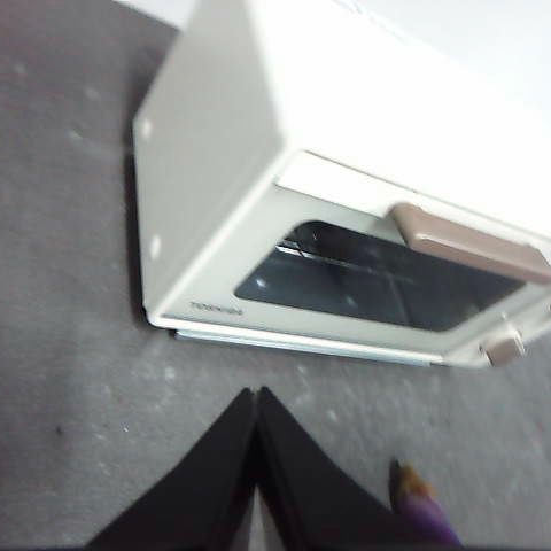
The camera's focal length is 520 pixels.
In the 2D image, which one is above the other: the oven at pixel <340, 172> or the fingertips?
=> The oven at pixel <340, 172> appears above the fingertips in the 2D image.
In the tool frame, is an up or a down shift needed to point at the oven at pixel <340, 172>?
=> Shift up.
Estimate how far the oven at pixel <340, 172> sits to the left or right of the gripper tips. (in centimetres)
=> I'd say 4.0 cm to the right.
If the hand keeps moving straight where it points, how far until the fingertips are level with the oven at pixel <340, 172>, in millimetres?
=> It's 153 mm.
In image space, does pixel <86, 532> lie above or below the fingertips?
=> In the photo, pixel <86, 532> is below the fingertips.
